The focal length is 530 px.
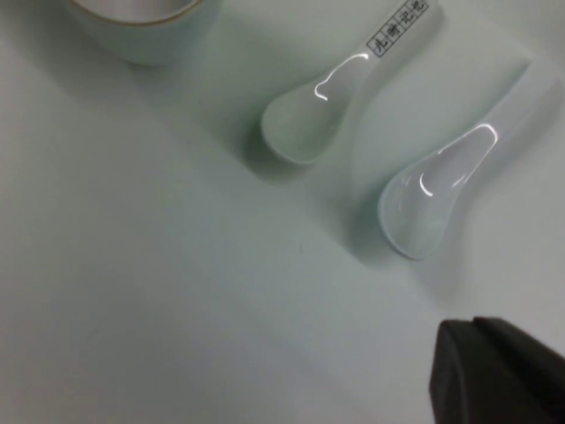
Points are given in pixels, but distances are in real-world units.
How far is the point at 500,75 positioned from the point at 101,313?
252 mm

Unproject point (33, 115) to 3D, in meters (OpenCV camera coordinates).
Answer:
(-0.125, -0.049, 0.270)

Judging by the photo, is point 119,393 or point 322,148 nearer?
point 119,393

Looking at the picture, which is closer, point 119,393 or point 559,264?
point 119,393

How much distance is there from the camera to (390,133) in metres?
0.293

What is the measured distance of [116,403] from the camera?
0.255m

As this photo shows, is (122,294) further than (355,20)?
No

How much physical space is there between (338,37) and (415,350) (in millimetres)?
174

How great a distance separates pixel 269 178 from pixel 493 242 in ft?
0.417

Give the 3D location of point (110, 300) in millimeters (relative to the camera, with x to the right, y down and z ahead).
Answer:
(-84, 43, 261)

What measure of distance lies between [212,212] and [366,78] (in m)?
0.110

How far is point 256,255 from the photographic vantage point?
0.899 feet

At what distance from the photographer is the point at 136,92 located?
279 millimetres

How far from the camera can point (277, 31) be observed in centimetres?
29.3

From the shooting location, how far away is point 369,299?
0.278 m

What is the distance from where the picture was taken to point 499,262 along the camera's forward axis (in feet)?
0.954

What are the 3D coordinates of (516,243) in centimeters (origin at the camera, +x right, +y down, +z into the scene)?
(12.8, 1.7, 29.4)

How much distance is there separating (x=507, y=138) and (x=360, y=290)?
0.396ft

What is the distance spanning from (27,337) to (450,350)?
0.221 m

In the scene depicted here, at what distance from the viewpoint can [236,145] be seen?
28.2cm

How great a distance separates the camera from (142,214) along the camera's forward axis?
0.885 feet
